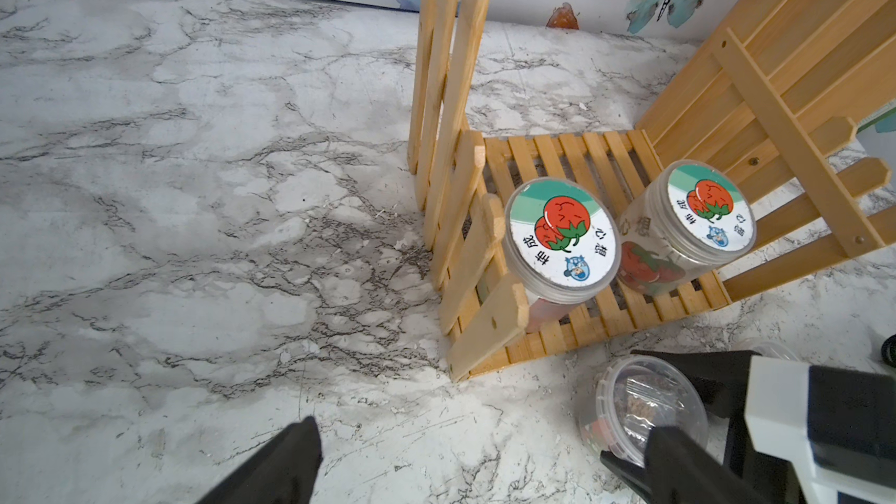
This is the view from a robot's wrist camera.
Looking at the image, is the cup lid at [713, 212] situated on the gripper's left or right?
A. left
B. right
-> B
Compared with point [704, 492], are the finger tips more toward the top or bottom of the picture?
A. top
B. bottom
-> A
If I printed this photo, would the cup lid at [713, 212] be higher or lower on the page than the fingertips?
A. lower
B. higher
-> B
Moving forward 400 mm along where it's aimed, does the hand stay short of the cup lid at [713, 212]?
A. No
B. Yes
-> A
